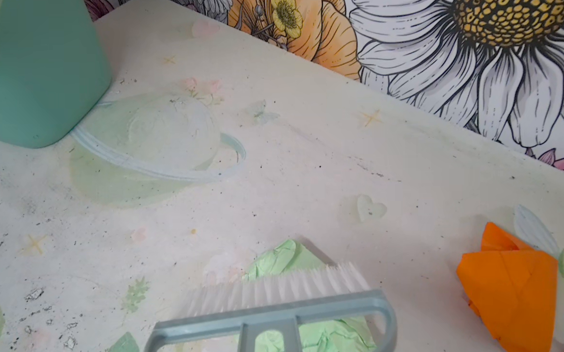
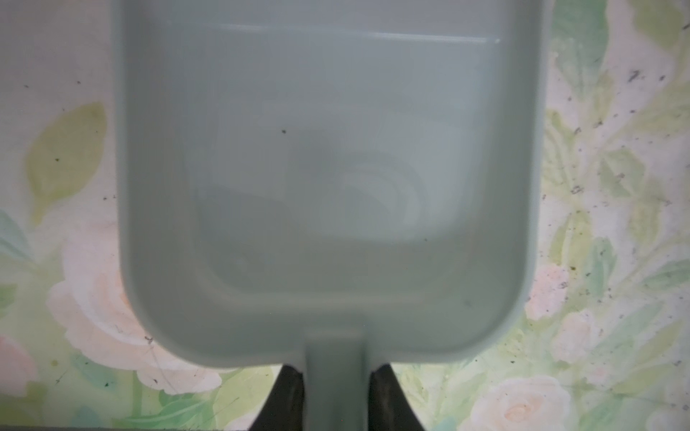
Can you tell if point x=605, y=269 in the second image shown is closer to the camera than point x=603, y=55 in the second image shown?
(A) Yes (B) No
(B) No
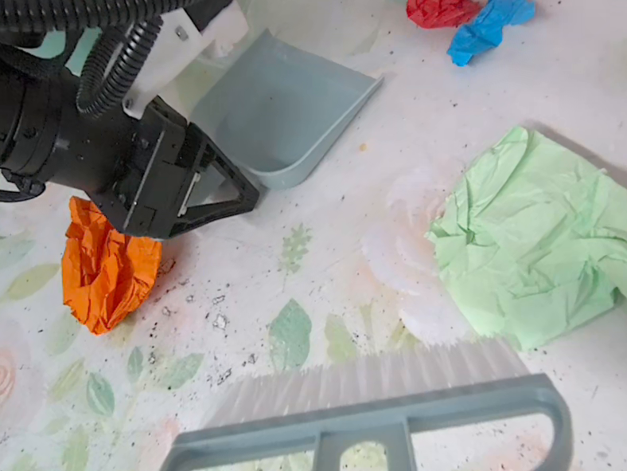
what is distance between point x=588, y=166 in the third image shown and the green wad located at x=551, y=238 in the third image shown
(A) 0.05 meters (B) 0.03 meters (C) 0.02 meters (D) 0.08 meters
(A) 0.05 meters
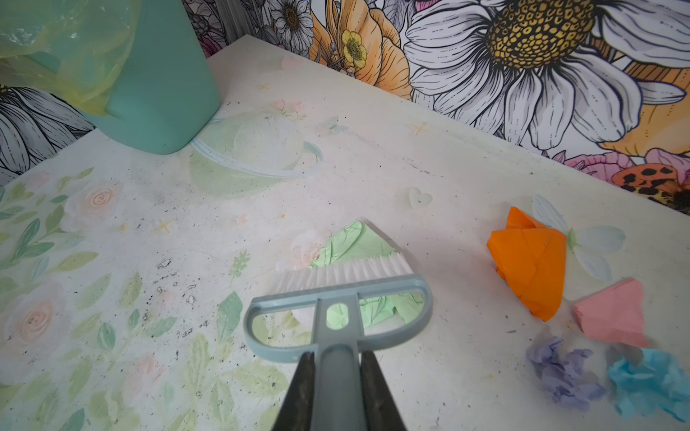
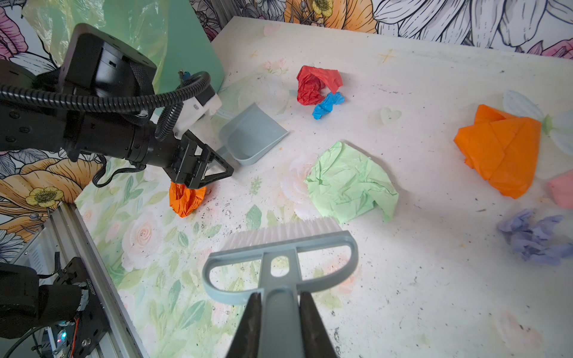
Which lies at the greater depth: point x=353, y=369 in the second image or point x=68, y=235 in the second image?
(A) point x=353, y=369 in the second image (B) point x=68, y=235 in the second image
(B) point x=68, y=235 in the second image
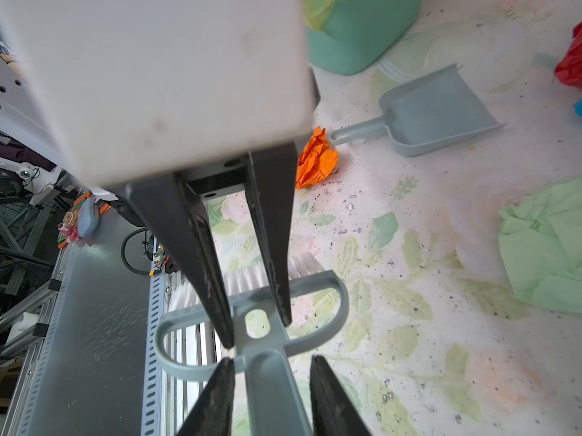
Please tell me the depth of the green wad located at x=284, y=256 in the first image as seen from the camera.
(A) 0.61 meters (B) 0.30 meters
(B) 0.30 meters
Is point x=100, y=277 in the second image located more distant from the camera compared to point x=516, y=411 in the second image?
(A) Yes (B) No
(B) No
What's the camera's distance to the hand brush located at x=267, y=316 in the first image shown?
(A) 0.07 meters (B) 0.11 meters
(B) 0.11 meters
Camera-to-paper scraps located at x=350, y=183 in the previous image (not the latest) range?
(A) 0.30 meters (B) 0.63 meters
(A) 0.30 meters
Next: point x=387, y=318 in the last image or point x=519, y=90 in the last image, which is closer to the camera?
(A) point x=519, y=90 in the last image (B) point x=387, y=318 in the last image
(B) point x=387, y=318 in the last image
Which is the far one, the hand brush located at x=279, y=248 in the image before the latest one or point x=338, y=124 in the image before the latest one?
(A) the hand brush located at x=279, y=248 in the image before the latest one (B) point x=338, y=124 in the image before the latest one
(B) point x=338, y=124 in the image before the latest one
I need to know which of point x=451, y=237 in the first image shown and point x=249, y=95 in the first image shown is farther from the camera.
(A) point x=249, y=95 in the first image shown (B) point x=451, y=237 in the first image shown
(A) point x=249, y=95 in the first image shown
